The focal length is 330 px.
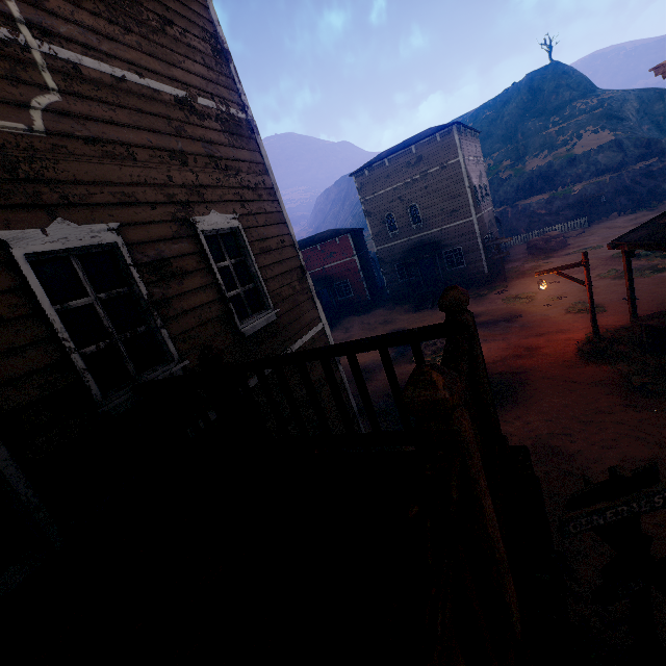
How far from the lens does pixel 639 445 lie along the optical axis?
7.57 metres

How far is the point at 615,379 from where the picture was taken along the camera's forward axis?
10.1 m

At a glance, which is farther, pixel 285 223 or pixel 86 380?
pixel 285 223

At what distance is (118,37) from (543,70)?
231 feet

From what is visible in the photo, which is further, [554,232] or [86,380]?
[554,232]

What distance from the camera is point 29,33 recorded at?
10.1ft

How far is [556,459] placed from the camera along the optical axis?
800 centimetres

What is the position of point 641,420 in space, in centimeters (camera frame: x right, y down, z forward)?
(765, 218, 826)

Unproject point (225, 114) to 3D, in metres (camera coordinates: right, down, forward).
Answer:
(-1.74, -3.52, 5.37)

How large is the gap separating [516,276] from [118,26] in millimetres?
25315

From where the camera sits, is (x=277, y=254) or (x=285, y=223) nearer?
(x=277, y=254)

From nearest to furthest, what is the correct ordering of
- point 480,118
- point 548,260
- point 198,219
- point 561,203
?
point 198,219 < point 548,260 < point 561,203 < point 480,118

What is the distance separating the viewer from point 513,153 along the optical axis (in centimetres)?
4662

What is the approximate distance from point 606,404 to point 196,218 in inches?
435

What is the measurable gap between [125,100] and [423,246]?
78.2 feet

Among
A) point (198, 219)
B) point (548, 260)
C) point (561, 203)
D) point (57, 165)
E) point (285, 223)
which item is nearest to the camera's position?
point (57, 165)

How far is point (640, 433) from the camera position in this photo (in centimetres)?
789

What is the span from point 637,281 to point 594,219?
2085 cm

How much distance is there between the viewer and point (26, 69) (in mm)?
2988

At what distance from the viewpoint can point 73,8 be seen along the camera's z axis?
3492mm

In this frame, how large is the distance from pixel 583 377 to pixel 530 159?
146 feet

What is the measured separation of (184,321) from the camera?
3949mm

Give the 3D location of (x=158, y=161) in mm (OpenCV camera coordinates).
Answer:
(-2129, -2090, 4066)
